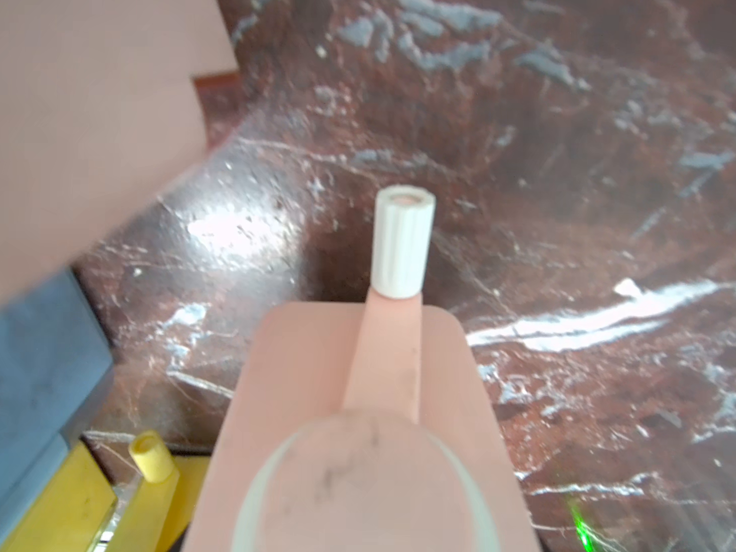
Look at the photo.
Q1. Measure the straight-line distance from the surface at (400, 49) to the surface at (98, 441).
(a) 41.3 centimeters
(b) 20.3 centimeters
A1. b

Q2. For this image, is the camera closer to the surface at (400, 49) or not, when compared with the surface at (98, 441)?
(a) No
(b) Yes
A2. b

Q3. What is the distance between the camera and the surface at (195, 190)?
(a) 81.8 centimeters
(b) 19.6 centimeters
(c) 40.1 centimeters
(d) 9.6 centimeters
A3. d

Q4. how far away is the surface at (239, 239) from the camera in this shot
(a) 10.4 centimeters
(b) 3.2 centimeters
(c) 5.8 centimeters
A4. a

